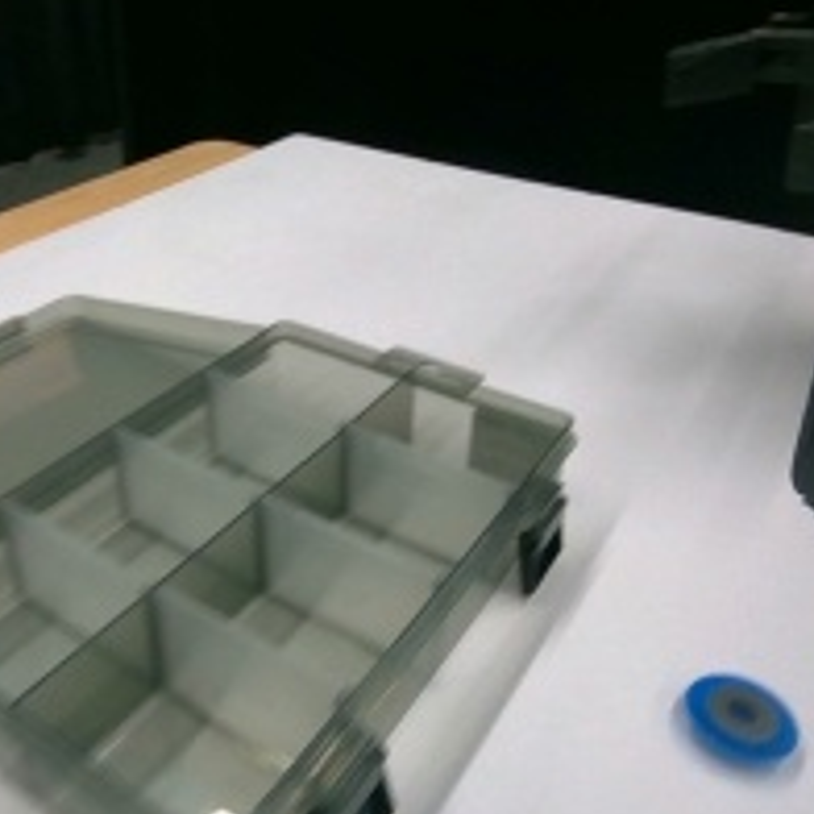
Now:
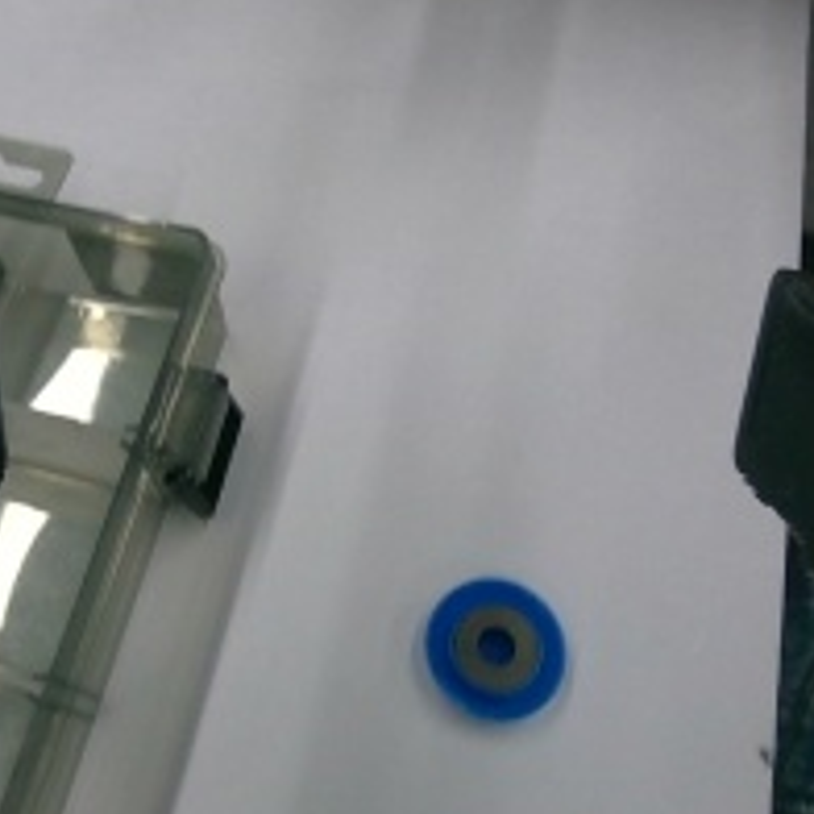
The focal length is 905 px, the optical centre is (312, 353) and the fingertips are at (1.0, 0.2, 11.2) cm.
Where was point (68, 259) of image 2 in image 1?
[464, 432]
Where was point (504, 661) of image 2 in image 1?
[748, 721]
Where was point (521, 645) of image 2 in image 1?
[762, 715]
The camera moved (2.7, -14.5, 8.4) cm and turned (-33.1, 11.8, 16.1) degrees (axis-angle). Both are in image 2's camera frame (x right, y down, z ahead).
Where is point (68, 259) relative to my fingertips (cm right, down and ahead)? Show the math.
Same point in image 1: (464, 432)
Lens distortion: small
With the camera's turn undone = (464, 432) rotated by (33.1, -11.8, -16.1) degrees = (217, -147)
Shift in y = -147 − 259 = -406 px
Pixels from centre = -147 − 353 = -500 px
Depth = (focal length × move down − pixels from centre × move ahead) ÷ shift = (905 × (-14.5) − (-500) × 8.4) ÷ (-406) = (-13122.5 − (-4200)) ÷ (-406) = -8922.5 ÷ (-406) = 22.0 cm
Right of the camera = (x − centre x) × depth ÷ focal length = (68 − 312) × 22.0 ÷ 905 = -5.9 cm
Down from the camera = (y − centre y) × depth ÷ focal length = (259 − 353) × 22.0 ÷ 905 = -2.3 cm
Offset = (right, down, depth) − fingertips = (-5.9, -2.3, 22.0) − (1.0, 0.2, 11.2) = (-6.9, -2.5, 10.8) cm
Between the fingers? no
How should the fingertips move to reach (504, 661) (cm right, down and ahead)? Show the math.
Same point in image 1: (748, 721)
Lens distortion: small
With the camera's turn undone = (748, 721) rotated by (33.1, -11.8, -16.1) degrees = (532, 79)
Shift in y = 79 − 661 = -582 px
Pixels from centre = 79 − 353 = -274 px
Depth = (focal length × move down − pixels from centre × move ahead) ÷ shift = (905 × (-14.5) − (-274) × 8.4) ÷ (-582) = (-13122.5 − (-2301.6)) ÷ (-582) = -10820.9 ÷ (-582) = 18.6 cm
Right of the camera = (x − centre x) × depth ÷ focal length = (504 − 312) × 18.6 ÷ 905 = 3.9 cm
Down from the camera = (y − centre y) × depth ÷ focal length = (661 − 353) × 18.6 ÷ 905 = 6.3 cm
Offset = (right, down, depth) − fingertips = (3.9, 6.3, 18.6) − (1.0, 0.2, 11.2) = (2.9, 6.1, 7.4) cm
Between the fingers? no
